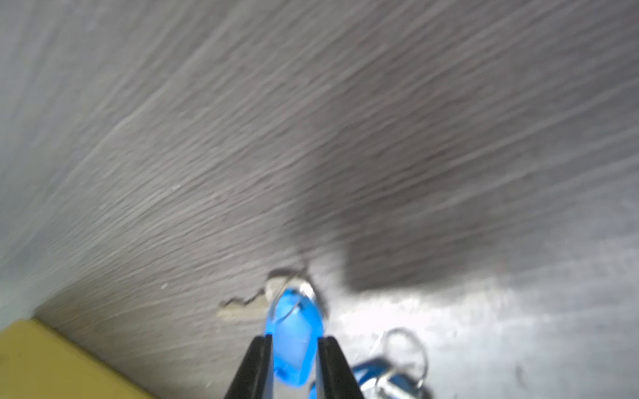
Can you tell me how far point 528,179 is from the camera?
74 mm

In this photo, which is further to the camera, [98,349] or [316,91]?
[98,349]

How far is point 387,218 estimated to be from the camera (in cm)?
9.1

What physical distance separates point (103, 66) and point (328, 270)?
0.361ft

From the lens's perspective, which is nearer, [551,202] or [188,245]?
[551,202]

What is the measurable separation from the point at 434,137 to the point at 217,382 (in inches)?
6.22

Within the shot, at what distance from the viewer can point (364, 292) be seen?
0.10 meters

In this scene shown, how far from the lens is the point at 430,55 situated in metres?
0.07

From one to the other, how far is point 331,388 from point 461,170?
2.36 inches

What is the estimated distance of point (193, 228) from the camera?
0.412 ft

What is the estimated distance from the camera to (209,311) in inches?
5.63

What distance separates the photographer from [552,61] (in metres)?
0.06

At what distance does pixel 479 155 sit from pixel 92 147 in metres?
0.15

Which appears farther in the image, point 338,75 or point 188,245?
point 188,245

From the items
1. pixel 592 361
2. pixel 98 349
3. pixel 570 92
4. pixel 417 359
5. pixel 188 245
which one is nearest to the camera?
pixel 570 92

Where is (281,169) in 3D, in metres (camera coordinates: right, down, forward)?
(-0.012, -0.009, 0.098)

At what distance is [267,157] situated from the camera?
0.10m

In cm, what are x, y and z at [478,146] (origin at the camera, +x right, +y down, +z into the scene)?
(3.8, -1.2, 7.5)

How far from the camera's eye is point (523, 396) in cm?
9.7

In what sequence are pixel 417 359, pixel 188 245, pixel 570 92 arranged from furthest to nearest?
1. pixel 188 245
2. pixel 417 359
3. pixel 570 92

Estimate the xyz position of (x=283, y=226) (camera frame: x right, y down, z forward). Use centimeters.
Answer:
(-1.3, 0.8, 10.7)

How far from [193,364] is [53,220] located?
110mm

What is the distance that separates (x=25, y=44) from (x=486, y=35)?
17.5 centimetres
